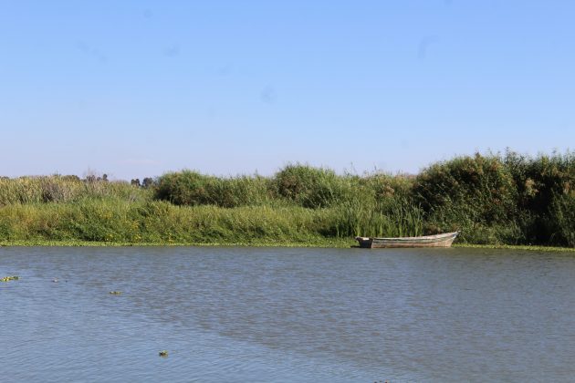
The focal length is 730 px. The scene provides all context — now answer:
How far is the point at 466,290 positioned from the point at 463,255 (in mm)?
7825

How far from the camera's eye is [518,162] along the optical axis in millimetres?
31250

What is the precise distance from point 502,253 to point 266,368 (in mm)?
17572

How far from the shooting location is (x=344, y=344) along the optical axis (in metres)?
10.8

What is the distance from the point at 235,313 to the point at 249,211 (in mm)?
17186

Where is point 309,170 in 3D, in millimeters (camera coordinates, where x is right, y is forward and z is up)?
(1230, 40125, 1130)

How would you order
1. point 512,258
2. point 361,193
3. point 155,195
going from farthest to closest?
1. point 155,195
2. point 361,193
3. point 512,258

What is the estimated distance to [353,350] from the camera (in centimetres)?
1041

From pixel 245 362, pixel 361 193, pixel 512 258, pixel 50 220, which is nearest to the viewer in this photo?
pixel 245 362

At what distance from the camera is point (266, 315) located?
42.9 feet

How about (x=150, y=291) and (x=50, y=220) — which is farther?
(x=50, y=220)

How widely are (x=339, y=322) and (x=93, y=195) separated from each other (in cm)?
2701

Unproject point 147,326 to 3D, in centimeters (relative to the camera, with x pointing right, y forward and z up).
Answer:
(-231, 1202, -222)

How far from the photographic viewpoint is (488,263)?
2161 cm

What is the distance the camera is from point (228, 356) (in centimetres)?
998

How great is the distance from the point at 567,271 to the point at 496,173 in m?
10.9

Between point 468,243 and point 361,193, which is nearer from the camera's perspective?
point 468,243

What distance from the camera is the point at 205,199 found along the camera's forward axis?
39219 millimetres

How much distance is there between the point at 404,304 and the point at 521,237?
1601cm

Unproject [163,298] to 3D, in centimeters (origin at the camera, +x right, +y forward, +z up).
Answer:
(-251, 1477, -217)

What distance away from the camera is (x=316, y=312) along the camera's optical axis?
13.4 metres

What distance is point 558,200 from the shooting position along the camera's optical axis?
2891 cm

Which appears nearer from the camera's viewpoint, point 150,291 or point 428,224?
point 150,291
